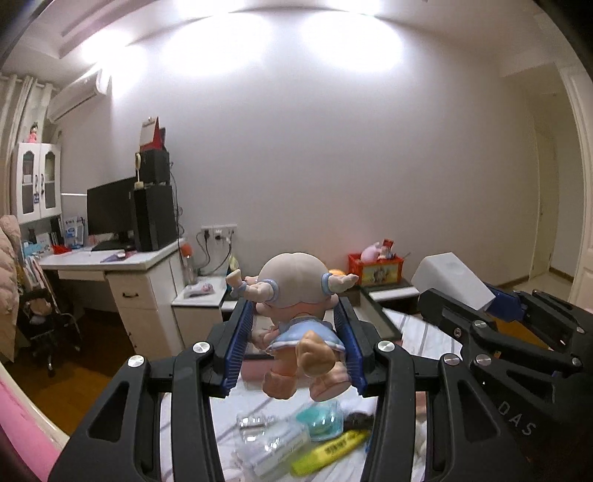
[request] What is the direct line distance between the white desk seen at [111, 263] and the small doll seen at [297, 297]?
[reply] About 48.1 inches, straight-line.
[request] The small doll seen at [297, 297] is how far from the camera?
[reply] The camera is 4.0 inches from the small doll seen at [297, 297].
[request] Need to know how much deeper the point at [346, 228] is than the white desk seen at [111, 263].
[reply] by 22.8 inches
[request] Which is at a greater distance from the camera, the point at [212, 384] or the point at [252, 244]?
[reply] Probably the point at [252, 244].
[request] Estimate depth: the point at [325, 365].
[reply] Estimated at 3.0 inches.
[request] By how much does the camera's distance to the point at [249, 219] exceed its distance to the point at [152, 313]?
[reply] The point at [249, 219] is 17.9 inches farther back.
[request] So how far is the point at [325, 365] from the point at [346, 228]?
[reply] Estimated: 57.2 inches.
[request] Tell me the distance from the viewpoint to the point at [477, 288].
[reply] 4.1 inches, roughly.
